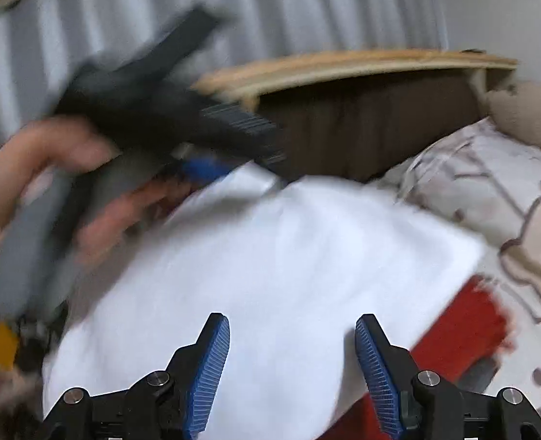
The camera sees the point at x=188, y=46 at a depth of 14 cm.
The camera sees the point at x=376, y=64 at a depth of 43 cm.
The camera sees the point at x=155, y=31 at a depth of 51 cm.
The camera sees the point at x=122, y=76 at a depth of 11 cm.
